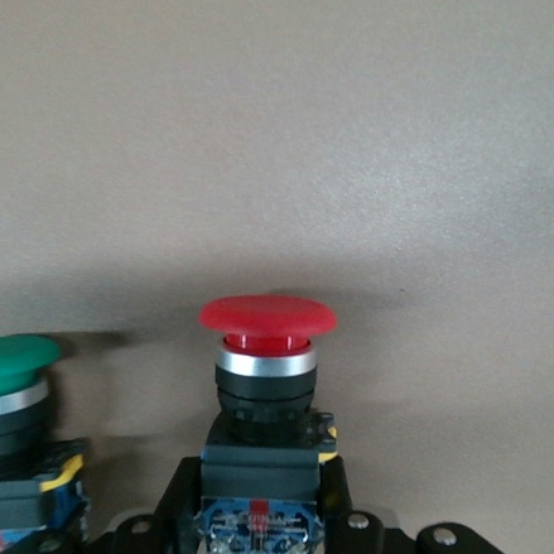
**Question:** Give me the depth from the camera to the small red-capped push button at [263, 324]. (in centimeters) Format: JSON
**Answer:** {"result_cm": 13.1}

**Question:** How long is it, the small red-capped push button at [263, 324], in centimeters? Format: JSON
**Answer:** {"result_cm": 3.7}

